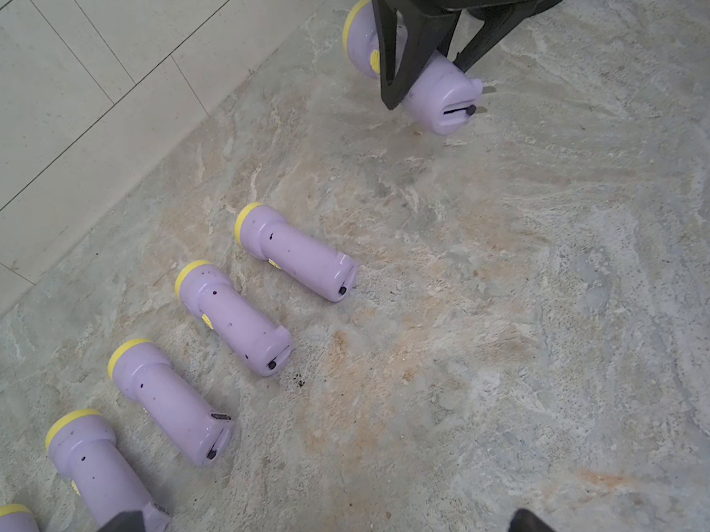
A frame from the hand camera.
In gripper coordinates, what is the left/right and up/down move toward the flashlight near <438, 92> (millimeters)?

Move the gripper 75 mm to the right and 94 mm up.

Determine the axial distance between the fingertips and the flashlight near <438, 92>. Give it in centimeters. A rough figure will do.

23 cm ahead.

